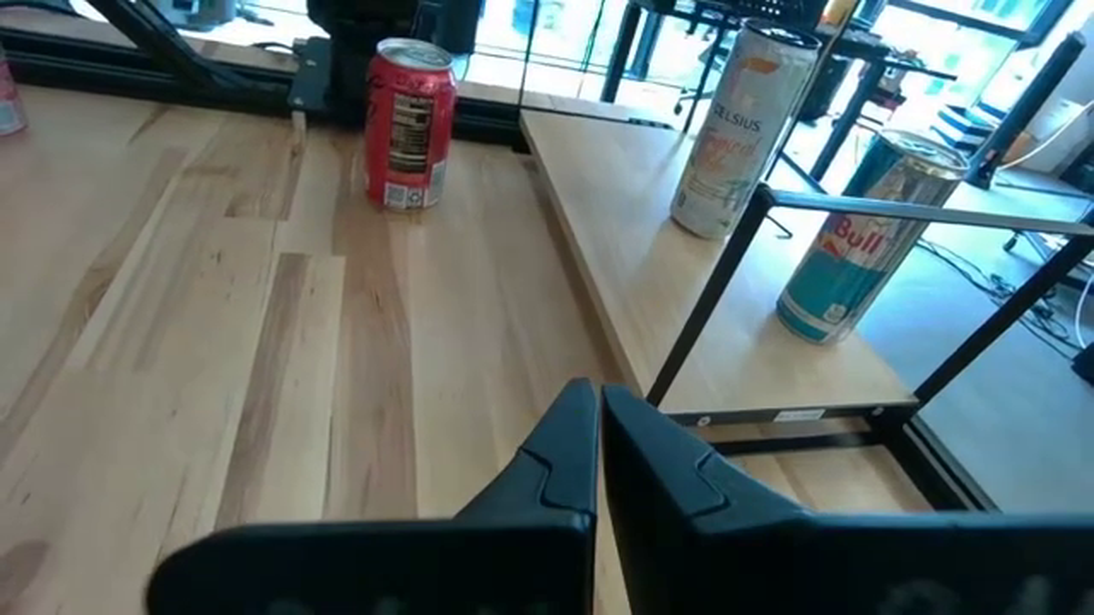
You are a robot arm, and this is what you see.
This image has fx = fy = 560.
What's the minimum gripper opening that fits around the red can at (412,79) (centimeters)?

About 6.1 cm across.

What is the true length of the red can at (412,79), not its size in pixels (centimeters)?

It measures roughly 12.7 cm.

